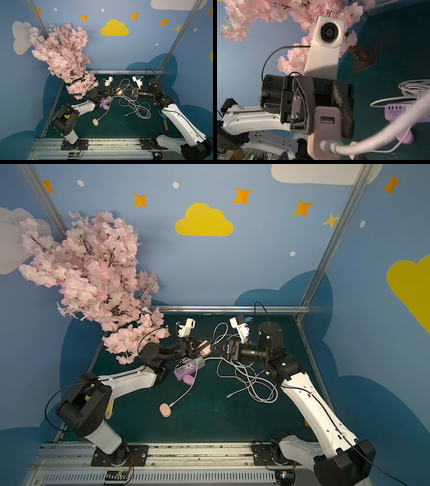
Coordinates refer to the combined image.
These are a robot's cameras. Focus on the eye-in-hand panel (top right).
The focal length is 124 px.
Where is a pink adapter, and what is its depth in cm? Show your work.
Location: (323, 136)
Endpoints: (311, 134), (341, 134)
Apparent span = 341 - 311 = 30 px
True span ~ 2.8 cm
Distance = focal length * true span / apparent span = 124 * 2.8 / 30 = 11.6 cm
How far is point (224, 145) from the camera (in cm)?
36.9
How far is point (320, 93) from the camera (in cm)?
15.7
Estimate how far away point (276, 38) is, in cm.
67.4
